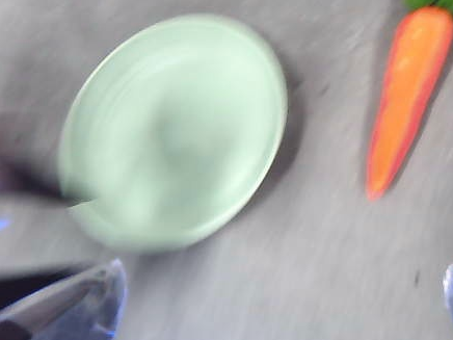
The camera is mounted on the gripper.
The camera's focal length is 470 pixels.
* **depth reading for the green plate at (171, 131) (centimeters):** 41.2
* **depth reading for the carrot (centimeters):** 33.9
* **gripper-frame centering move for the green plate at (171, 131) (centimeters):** 10.2 left, 3.1 down
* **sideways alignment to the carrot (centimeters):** 8.9 right
